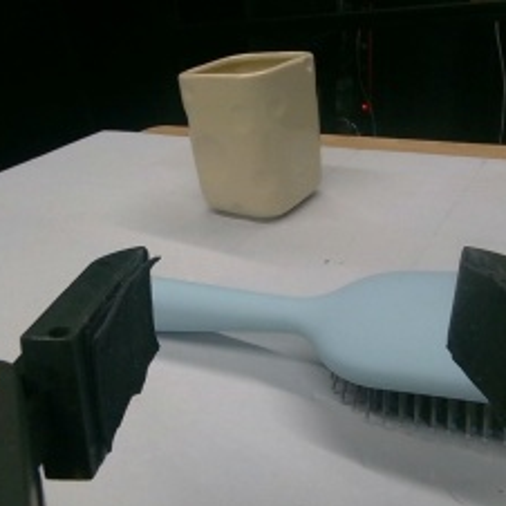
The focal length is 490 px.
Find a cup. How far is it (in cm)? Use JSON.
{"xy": [254, 133], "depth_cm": 32.9}
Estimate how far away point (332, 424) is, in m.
0.199
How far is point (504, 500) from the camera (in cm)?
16.3
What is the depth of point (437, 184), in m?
0.388
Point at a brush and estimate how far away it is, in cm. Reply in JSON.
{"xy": [372, 325], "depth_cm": 18.9}
